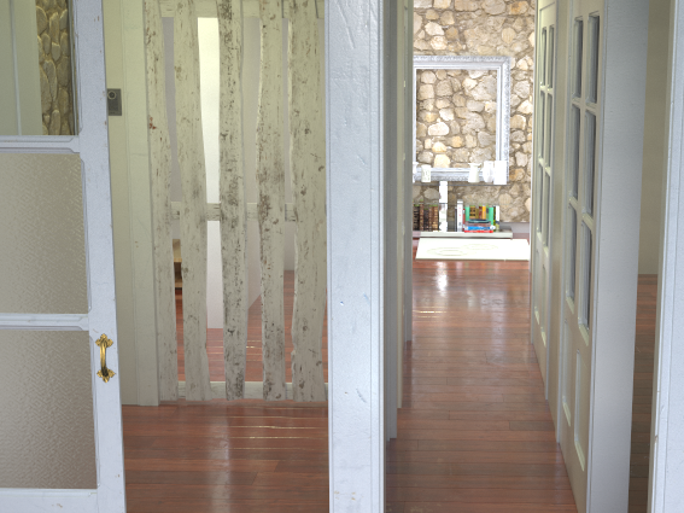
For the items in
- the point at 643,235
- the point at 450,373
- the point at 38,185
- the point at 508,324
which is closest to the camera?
the point at 38,185

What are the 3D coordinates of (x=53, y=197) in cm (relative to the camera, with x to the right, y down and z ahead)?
(-68, -14, 262)

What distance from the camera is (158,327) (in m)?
5.65

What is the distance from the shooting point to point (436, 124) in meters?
10.8

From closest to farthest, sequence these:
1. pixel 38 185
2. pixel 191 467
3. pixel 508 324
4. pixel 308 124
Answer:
pixel 38 185 → pixel 191 467 → pixel 308 124 → pixel 508 324

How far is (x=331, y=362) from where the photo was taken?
2622mm

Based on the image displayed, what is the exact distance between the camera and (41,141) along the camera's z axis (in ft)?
8.47

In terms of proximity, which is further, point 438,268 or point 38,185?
point 438,268

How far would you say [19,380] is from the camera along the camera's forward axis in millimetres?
2714

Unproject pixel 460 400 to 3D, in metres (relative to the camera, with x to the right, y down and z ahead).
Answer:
(0.63, 0.77, 5.67)

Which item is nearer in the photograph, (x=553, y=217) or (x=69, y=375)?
(x=69, y=375)

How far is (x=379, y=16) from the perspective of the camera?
2455mm

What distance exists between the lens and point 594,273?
3736 millimetres

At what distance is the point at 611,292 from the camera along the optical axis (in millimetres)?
3693

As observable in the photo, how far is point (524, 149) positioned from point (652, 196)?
2.25 meters

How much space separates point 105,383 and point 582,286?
223 centimetres

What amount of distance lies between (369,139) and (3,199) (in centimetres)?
89

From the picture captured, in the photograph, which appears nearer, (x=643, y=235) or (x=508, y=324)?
(x=508, y=324)

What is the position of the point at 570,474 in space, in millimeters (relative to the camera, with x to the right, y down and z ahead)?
(981, 941, 4539)

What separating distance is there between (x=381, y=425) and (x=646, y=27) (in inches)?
68.4

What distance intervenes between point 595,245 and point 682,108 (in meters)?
1.34

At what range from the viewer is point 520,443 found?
502 centimetres

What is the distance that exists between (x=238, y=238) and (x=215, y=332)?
69.0 inches
